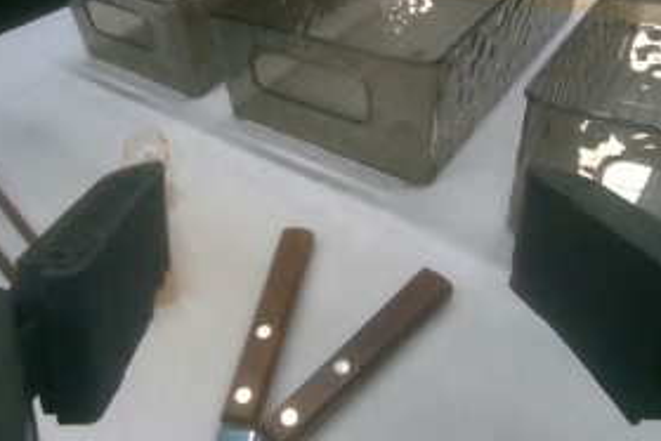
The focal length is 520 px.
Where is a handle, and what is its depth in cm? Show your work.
Position in the image: (326, 387)
Opposite edges: (344, 347), (370, 374)
Span in the image = √((370 − 344)² + (374 − 347)²) = 37 px
True span ≈ 1.4 cm
Distance from the camera = focal length × true span ÷ span in the image = 520 × 1.4 ÷ 37 = 19.7 cm
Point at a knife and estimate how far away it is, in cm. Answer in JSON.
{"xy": [267, 328], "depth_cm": 21.1}
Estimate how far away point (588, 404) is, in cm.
18.4
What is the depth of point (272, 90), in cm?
31.2
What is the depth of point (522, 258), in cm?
9.0
